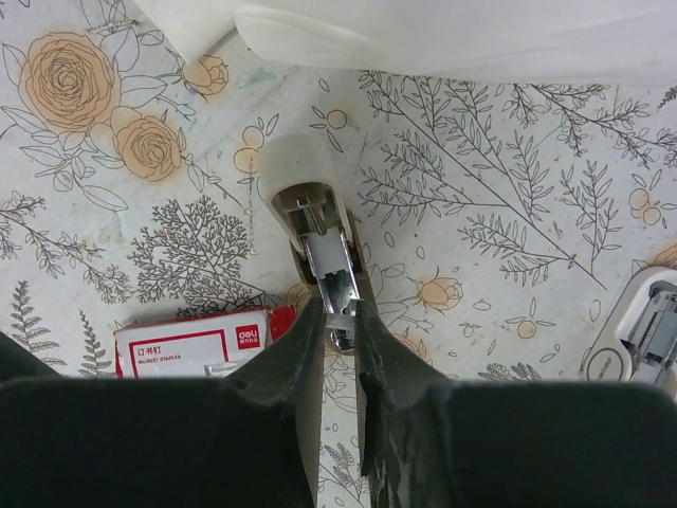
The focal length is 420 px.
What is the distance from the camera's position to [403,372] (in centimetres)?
8.3

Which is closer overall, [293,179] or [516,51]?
[293,179]

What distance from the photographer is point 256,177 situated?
0.181 m

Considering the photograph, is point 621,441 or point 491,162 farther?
point 491,162

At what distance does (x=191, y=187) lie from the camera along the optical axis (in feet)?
0.594

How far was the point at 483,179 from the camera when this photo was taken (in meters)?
0.182

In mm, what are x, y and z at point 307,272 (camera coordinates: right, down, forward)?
(-14, 6, 172)

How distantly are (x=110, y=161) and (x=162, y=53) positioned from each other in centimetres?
5.1

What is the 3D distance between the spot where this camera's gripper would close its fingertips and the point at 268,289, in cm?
5.4

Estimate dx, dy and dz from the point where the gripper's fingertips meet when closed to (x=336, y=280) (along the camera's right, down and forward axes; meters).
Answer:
(-0.001, -0.010, 0.015)

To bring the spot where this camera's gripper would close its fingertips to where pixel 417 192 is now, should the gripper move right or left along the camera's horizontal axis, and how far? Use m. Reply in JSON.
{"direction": "right", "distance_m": 0.034}

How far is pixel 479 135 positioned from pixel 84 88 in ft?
0.554

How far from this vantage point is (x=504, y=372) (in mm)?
202

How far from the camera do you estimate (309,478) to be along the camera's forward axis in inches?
3.29

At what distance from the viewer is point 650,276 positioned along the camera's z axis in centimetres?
18.5

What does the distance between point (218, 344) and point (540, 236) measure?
0.152m

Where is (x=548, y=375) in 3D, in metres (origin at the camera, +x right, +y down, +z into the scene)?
(0.102, 0.057, 0.203)

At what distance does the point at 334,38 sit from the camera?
0.452ft

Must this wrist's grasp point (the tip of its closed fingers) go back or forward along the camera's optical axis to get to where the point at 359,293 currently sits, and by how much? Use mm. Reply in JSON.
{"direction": "forward", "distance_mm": 19}

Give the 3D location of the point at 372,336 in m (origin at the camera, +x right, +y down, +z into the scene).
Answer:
(0.008, 0.020, 0.106)

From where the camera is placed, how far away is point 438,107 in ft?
0.576

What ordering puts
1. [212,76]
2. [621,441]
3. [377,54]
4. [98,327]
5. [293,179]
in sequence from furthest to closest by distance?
1. [98,327]
2. [212,76]
3. [377,54]
4. [293,179]
5. [621,441]

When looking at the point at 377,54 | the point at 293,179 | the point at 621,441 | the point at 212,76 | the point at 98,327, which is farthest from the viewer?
the point at 98,327

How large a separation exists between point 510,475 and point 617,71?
0.178 meters

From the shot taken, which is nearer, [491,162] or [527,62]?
[527,62]

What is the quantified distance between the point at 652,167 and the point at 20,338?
30.1cm

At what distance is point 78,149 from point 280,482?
175 millimetres
